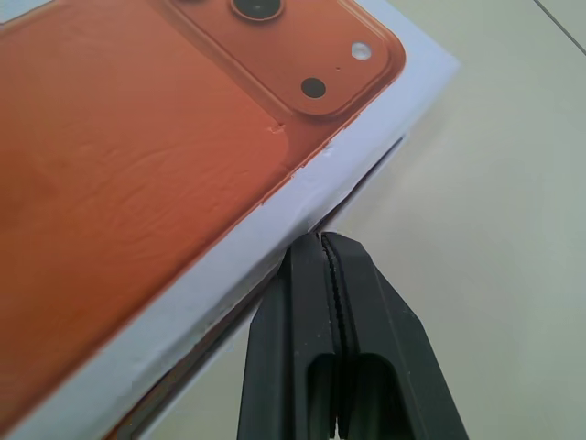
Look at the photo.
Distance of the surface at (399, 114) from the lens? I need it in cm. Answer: 9.8 cm.
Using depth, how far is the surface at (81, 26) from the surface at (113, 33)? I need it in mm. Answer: 8 mm.
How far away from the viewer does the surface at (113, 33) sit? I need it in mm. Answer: 94 mm.
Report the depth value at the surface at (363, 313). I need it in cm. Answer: 6.3 cm.
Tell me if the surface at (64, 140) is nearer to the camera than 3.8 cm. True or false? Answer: False.
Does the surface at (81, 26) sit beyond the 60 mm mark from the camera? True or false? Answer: True.
